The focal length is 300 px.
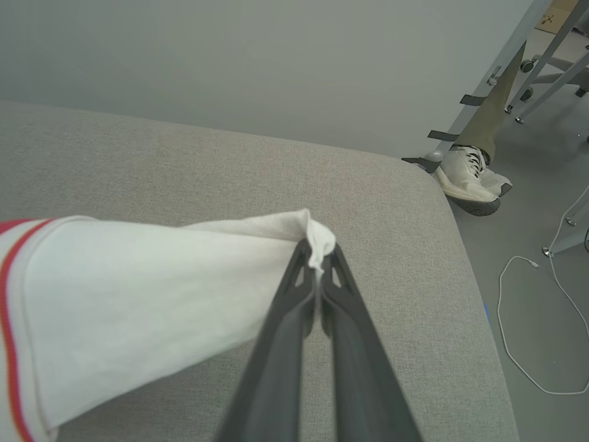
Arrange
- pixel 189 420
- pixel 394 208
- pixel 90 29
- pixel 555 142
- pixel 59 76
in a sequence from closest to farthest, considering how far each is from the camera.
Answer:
pixel 189 420 < pixel 394 208 < pixel 90 29 < pixel 59 76 < pixel 555 142

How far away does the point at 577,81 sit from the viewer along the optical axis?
1349 mm

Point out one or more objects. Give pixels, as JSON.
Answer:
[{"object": "loose white cable", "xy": [586, 328]}]

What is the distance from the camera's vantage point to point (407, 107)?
592 mm

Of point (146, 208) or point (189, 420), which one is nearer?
point (189, 420)

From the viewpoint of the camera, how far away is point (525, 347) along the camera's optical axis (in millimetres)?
697

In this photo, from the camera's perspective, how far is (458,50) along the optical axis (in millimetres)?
495

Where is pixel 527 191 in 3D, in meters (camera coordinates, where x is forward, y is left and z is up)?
(1.041, -0.844, 0.108)

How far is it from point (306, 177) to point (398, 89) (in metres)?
0.311

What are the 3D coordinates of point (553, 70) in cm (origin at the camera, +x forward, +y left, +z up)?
(142.2, -131.4, 76.7)

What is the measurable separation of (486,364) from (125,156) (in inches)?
18.83

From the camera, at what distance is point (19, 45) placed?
557 mm

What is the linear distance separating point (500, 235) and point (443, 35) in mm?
672

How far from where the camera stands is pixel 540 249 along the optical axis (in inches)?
34.91

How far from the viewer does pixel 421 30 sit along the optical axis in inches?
18.73

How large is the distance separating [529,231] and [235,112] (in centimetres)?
96.3

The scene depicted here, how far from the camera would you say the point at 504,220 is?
937 mm

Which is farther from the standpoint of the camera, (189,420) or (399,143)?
(399,143)
